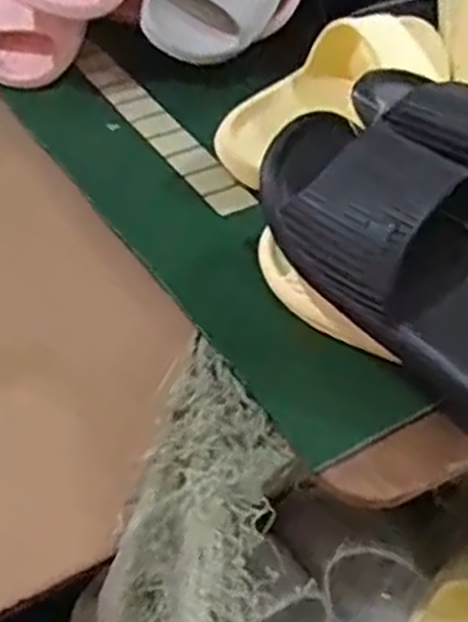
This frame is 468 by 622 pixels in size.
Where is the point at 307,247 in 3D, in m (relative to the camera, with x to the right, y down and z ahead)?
(0.050, -0.043, 0.582)

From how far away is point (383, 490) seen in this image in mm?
544

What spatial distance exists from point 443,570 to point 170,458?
0.266m

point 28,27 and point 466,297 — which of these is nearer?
point 466,297

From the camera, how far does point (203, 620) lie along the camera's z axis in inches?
18.15

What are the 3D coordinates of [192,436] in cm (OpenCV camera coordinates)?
(-2.6, 8.0, 53.4)

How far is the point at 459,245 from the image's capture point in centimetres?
56.7

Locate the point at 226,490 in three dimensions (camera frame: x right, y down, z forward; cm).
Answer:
(-0.5, 11.2, 52.0)

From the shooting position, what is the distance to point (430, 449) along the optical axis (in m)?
0.563

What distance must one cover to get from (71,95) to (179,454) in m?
0.449

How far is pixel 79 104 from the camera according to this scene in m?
0.828

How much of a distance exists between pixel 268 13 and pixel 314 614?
1.876 feet

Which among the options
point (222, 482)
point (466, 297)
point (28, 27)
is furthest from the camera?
point (28, 27)

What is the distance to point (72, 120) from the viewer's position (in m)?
0.824

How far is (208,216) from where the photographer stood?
2.401 feet

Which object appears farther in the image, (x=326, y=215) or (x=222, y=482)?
(x=326, y=215)

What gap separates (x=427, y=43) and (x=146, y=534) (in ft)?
1.938

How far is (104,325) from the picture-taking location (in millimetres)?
661

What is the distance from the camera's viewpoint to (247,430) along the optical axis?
1.878 feet

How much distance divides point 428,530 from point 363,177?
11.58 inches

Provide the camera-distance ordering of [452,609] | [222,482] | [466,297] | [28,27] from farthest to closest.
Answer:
[28,27] > [452,609] > [466,297] > [222,482]

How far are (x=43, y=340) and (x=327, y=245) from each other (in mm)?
235
